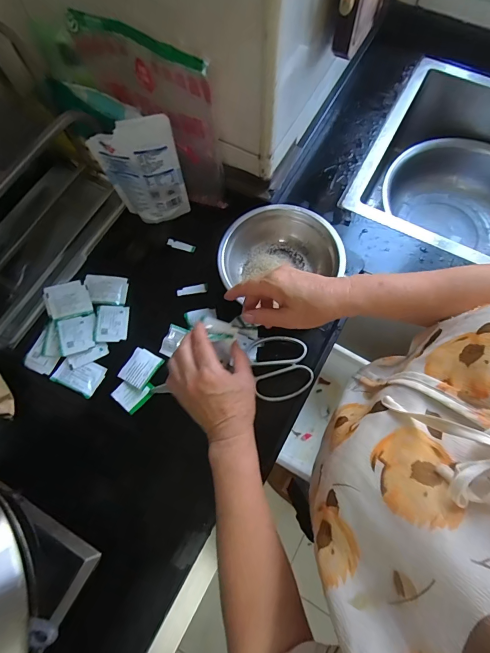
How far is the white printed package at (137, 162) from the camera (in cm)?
52.0
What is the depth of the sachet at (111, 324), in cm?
54.7
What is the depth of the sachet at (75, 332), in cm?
53.5
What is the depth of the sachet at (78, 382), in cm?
52.1
